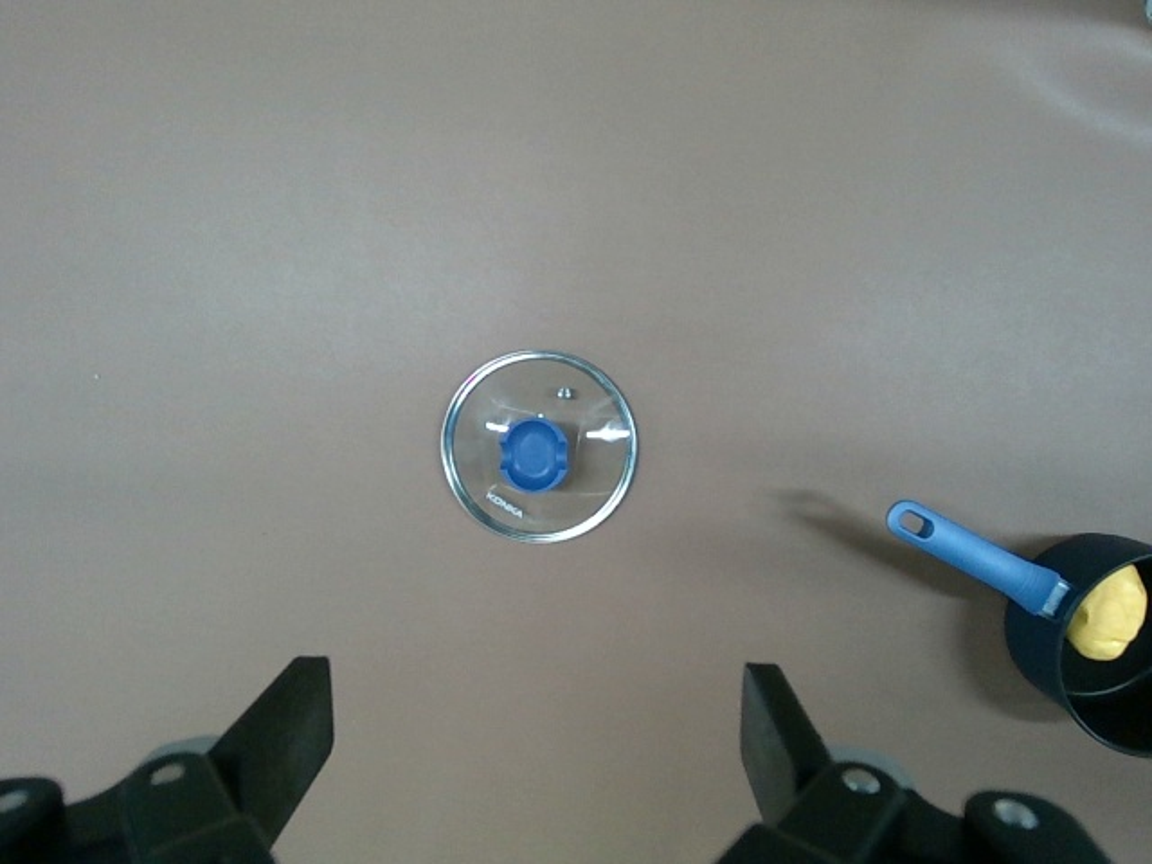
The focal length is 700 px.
(1) Which side of the potato, left or right, should a spoon go if it must sit between the potato and the lid in the picture?
Solution: Left.
(2) Dragging the mouse pointer from the potato to the lid in this image, which way would it move, right or left?
Solution: Left.
(3) Is a left pan the correct fix for the pot at [1053, 656] being off-centre?
Solution: No.
(4) Placing a thin print of this photo face up on a lightbox and looking down, which side would the pot at [1053, 656] appear on: left or right?
Solution: Right.
